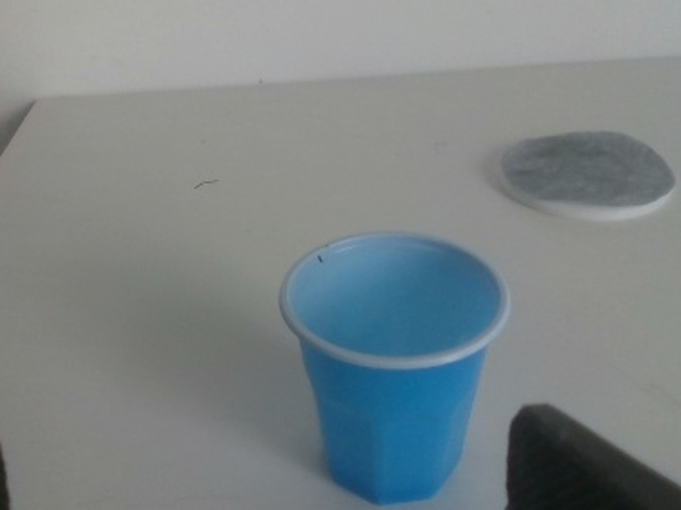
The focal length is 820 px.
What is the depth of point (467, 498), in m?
0.286
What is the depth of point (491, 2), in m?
0.597
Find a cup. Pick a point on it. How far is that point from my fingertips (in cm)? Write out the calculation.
Where the fingertips would meet: at (272, 466), depth: about 11.9 cm
Cup: at (393, 302), depth: about 30.2 cm
Forward = object depth - fingertip depth = 30.2 - 11.9 = 18.3 cm
Right of the fingertips: about 5.0 cm
Down from the fingertips: about -1.6 cm
Total distance = sqrt(forward^2 + right^2 + down^2) = sqrt(18.3^2 + 5.0^2 + (-1.6)^2) = 19.0 cm
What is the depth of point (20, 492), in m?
0.306
